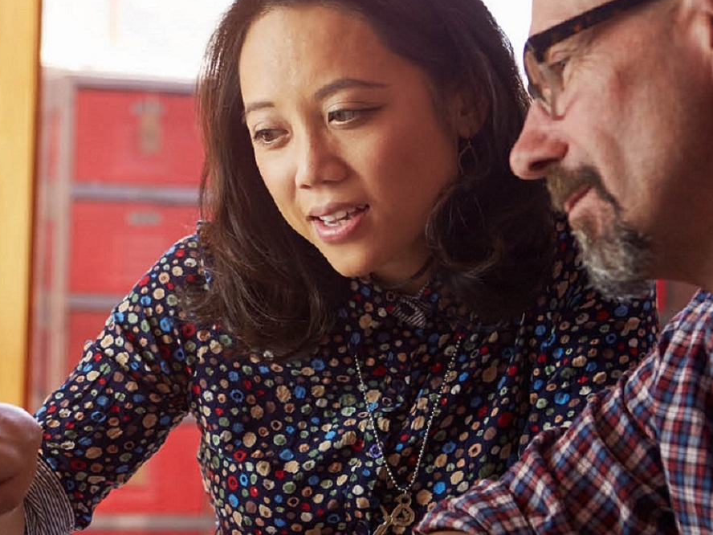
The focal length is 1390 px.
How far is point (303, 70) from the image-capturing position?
154 cm

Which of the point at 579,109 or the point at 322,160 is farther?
the point at 322,160

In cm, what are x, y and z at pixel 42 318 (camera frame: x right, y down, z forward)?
(-70, 11, 308)

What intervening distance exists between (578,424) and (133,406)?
597 millimetres

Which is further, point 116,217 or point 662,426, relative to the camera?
point 116,217

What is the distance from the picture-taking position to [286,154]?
5.09 ft

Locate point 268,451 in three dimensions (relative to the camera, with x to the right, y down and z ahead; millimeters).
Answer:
(-103, 215, 1622)

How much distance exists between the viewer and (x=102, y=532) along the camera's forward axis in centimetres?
315

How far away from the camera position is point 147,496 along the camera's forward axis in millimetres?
3153

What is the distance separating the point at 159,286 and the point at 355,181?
12.5 inches

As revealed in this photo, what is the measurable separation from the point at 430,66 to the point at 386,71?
0.07m

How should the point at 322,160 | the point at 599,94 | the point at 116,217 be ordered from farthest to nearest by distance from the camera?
the point at 116,217, the point at 322,160, the point at 599,94

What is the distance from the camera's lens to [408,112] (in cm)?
156

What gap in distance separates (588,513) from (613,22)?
1.44 ft

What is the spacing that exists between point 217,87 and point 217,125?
5 cm

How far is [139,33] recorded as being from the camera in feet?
10.4

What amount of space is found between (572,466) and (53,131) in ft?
6.78

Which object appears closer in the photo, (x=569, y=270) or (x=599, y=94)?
(x=599, y=94)

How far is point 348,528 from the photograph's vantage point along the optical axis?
1.58 m

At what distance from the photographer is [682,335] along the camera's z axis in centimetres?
121

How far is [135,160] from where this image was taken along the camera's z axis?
3.15 m

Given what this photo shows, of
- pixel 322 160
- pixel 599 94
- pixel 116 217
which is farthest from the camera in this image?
pixel 116 217

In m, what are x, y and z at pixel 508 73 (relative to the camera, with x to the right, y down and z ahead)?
(0.18, -0.23, 1.68)
